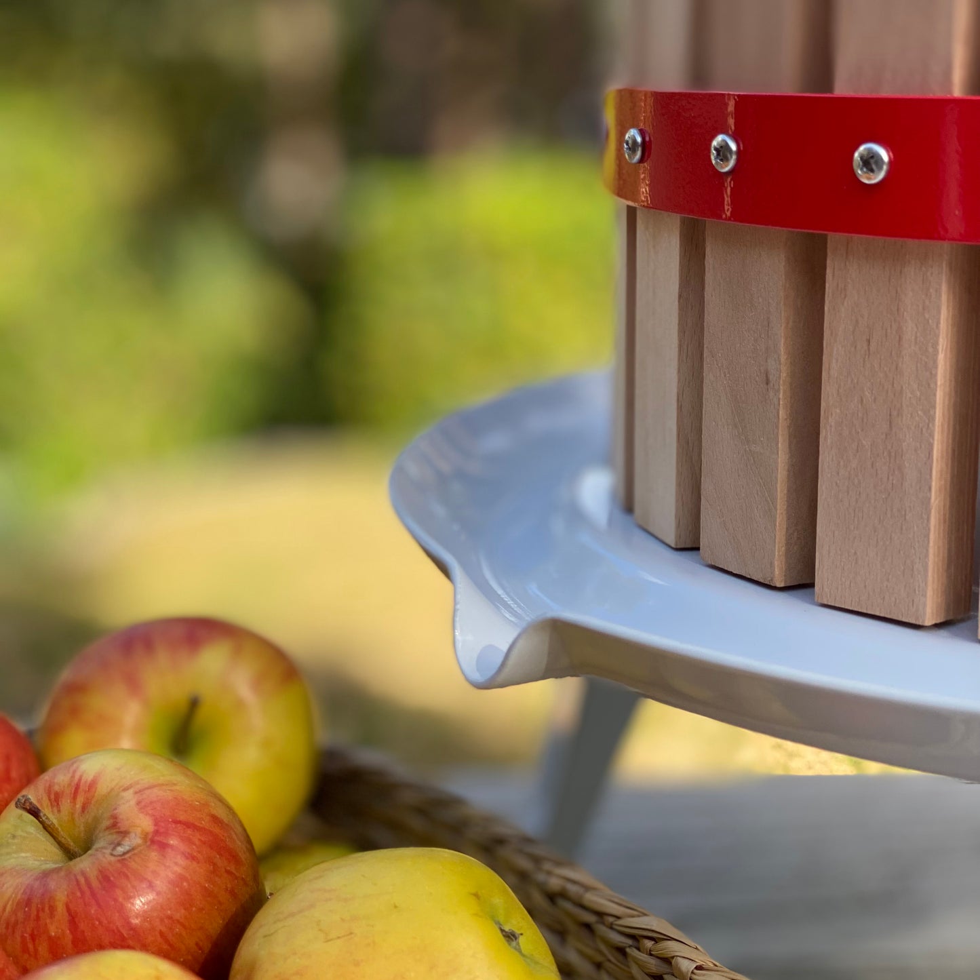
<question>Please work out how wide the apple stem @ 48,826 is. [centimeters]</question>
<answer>0.3 centimeters</answer>
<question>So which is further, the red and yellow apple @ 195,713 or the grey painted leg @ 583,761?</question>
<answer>the grey painted leg</answer>
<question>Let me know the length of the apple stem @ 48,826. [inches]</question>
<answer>0.8 inches</answer>
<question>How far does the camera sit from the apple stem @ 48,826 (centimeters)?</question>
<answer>45.9 centimeters</answer>
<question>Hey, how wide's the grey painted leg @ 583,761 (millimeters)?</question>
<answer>24 millimeters</answer>
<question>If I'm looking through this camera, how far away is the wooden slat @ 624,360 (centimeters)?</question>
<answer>51.3 centimeters</answer>
